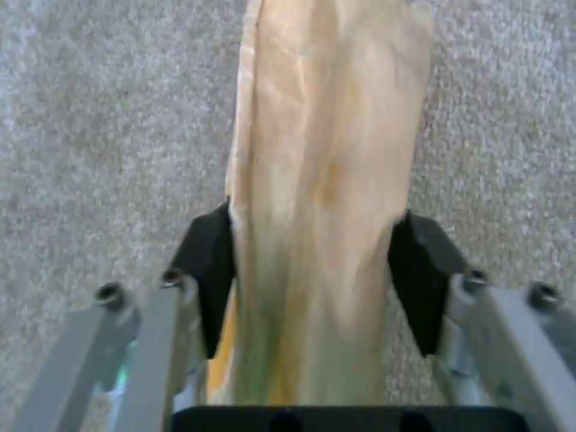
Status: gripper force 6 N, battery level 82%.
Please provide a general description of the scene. The view looks down at a grey, speckled carpet-like surface. A long, crinkled, tan and yellowish item resembling a wrapper or paper bag lies between two gripper fingers with black pads. The image is somewhat blurry.
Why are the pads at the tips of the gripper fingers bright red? They are black, not red.
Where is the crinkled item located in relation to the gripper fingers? The crinkled item is between the two gripper fingers.
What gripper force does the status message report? 6 N.
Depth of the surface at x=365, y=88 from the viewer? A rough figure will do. Roughly 134 mm from the viewpoint.
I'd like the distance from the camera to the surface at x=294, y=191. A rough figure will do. It's roughly 136 mm from the lens.
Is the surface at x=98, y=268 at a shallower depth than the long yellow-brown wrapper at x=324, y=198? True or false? False.
